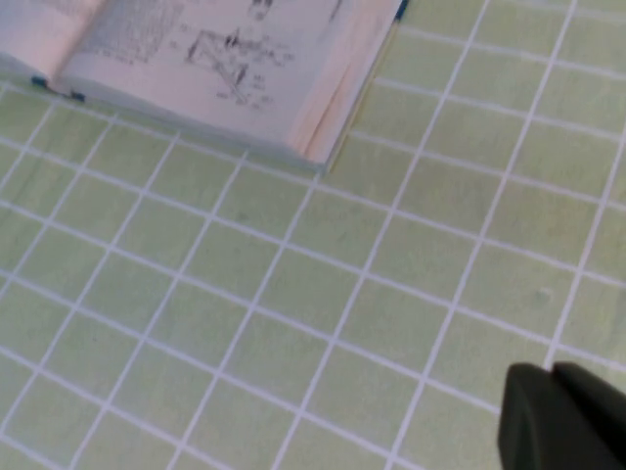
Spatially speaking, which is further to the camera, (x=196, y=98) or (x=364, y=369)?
(x=196, y=98)

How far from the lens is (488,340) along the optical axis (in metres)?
0.284

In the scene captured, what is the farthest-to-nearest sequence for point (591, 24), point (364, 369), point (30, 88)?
point (30, 88) > point (591, 24) > point (364, 369)

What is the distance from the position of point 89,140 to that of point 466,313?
0.252m

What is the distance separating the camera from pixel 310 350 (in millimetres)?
299

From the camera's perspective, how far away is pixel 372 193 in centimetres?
32.5

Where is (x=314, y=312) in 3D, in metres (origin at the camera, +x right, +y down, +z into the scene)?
(0.002, 0.033, 0.306)

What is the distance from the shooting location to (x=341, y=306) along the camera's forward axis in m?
0.304

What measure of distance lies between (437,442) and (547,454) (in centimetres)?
19.8

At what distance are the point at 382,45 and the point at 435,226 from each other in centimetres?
12.3

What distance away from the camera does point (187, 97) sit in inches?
13.67

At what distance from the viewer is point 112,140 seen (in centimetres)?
37.3

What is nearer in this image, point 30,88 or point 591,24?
point 591,24

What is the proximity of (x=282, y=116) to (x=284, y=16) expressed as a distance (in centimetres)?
7.3

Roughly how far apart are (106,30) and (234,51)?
0.088 metres

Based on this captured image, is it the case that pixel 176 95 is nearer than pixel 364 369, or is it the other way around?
pixel 364 369

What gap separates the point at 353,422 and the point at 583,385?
19.0 cm

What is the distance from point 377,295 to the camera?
303 millimetres

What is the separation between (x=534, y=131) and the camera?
1.051ft

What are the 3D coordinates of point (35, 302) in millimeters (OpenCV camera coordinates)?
(-157, 30, 341)

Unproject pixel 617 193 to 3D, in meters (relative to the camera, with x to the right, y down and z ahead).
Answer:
(0.153, -0.028, 0.298)

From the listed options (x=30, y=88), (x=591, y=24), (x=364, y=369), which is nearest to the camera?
(x=364, y=369)

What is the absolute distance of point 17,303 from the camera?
34.4 centimetres
